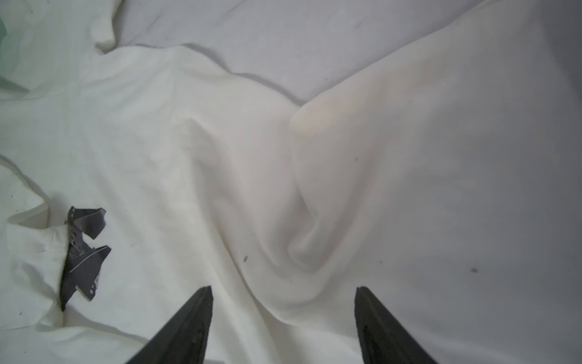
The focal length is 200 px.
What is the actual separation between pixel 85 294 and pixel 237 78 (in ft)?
0.728

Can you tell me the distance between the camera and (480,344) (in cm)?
10.2

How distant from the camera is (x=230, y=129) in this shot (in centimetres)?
14.7

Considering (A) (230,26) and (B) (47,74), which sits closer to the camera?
(A) (230,26)

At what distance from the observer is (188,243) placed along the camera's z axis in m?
0.153

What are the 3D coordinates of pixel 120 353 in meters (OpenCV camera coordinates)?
(-0.134, 0.133, 0.168)

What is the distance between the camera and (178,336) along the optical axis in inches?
2.60

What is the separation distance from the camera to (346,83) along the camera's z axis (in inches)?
4.93

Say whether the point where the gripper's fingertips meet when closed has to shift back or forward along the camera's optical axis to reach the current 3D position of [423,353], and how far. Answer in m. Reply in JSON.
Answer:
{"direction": "back", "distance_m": 0.035}

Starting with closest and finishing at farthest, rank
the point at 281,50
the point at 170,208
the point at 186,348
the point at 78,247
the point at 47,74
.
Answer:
the point at 186,348, the point at 281,50, the point at 170,208, the point at 78,247, the point at 47,74

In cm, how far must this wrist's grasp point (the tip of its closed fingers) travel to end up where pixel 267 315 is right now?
5.2

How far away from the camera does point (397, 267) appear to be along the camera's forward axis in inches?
4.47

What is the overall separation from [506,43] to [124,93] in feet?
0.869

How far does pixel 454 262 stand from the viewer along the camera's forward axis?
10.6cm

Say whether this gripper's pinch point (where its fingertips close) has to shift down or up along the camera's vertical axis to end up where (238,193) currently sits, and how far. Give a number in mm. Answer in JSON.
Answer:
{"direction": "up", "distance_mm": 42}

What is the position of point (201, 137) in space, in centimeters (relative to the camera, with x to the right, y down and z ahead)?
(-6.1, -3.0, 15.4)

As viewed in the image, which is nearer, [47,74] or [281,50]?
[281,50]

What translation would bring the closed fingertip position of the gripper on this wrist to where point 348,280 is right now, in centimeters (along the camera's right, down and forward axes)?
(4.0, 0.5, 2.6)

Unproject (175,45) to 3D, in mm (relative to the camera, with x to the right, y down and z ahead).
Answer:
(-87, -102, 165)

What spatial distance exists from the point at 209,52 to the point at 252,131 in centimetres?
7.0

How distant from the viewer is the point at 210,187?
0.492 ft

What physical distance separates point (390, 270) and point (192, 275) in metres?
0.134

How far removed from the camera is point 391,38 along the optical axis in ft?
0.392

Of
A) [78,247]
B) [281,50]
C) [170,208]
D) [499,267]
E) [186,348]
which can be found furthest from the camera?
[78,247]

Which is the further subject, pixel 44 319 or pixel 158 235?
pixel 44 319

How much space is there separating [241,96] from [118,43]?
139 mm

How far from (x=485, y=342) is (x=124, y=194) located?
255 mm
